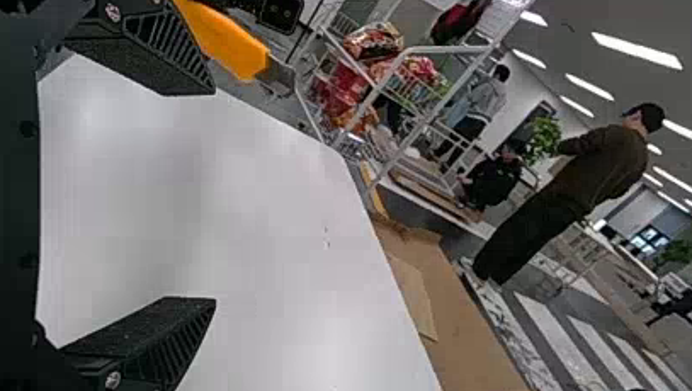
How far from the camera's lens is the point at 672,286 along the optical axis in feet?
21.917

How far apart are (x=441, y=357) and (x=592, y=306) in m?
4.128

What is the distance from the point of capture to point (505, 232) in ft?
9.561

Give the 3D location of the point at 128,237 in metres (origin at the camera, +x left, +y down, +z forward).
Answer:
(0.234, 0.045, 0.398)

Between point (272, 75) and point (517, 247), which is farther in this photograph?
point (517, 247)

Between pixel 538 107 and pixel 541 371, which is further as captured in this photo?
pixel 538 107

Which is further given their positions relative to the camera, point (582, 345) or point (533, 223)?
point (582, 345)

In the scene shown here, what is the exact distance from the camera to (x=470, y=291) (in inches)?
111.26

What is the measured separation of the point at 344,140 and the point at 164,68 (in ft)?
4.223

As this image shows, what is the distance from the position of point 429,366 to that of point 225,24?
0.507 meters

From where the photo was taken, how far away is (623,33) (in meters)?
4.382

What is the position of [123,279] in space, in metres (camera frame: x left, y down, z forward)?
(0.216, 0.082, 0.358)

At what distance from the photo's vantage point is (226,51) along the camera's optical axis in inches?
9.56

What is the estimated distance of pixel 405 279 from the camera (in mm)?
2230

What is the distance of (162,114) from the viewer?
2.056ft

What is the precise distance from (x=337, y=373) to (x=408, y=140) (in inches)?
40.89

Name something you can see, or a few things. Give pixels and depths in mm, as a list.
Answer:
- knife (228,45): 241 mm

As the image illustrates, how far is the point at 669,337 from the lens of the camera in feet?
16.539
